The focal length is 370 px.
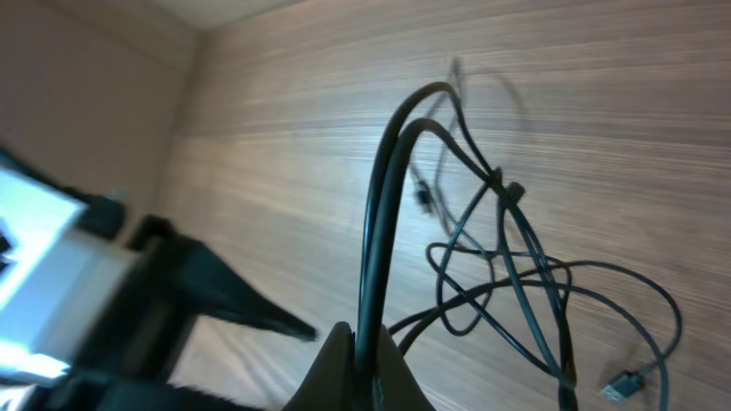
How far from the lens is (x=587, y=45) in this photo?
352 mm

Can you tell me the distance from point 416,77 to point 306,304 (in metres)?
0.34

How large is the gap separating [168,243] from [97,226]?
0.189 ft

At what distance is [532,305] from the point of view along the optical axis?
1.115 feet

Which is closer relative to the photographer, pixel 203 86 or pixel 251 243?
pixel 251 243

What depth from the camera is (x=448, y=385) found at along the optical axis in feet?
1.23

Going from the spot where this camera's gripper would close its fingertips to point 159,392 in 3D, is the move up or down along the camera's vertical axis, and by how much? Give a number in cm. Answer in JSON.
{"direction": "down", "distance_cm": 4.2}

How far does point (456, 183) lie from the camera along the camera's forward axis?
412mm

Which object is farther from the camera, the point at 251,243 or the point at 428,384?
the point at 251,243

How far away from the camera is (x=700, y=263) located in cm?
27.3

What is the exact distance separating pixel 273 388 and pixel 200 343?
0.22m

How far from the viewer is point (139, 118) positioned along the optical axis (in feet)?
2.87

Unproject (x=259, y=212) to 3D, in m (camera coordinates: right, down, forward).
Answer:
(-0.174, 0.014, 0.633)

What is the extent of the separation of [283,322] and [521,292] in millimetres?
244

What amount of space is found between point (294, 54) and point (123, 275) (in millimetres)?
587

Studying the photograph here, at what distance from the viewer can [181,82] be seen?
925mm

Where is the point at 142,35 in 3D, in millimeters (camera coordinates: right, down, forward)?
(-507, -391, 848)

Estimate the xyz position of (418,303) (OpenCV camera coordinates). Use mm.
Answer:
(63, 110, 413)

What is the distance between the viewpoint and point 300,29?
664 mm

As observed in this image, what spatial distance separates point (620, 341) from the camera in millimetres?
294

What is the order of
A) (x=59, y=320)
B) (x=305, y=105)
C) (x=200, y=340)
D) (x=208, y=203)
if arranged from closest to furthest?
(x=59, y=320) < (x=305, y=105) < (x=200, y=340) < (x=208, y=203)

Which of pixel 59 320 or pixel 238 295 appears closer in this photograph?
pixel 59 320

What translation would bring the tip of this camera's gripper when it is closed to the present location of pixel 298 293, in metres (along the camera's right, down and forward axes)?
(-0.091, 0.094, 0.441)

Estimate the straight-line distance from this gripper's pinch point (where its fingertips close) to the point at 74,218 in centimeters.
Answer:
9.9

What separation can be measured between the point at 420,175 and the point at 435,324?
17.1 centimetres

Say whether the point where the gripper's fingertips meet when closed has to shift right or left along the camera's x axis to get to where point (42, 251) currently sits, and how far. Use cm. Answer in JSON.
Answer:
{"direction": "left", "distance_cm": 9.5}

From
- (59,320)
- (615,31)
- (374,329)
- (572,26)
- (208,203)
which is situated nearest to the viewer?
(374,329)
